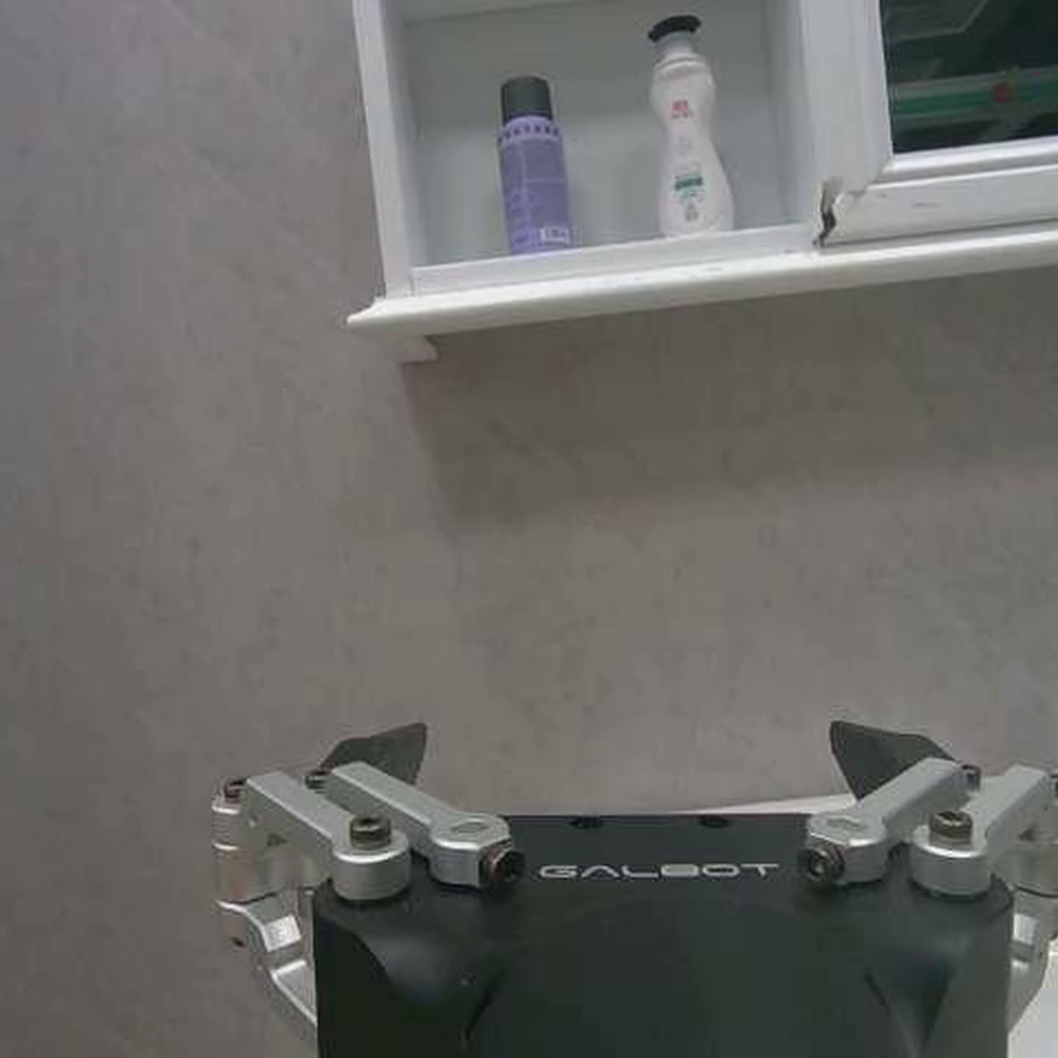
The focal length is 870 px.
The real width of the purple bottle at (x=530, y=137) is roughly 42 millimetres.
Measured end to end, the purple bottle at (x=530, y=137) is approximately 116 millimetres.
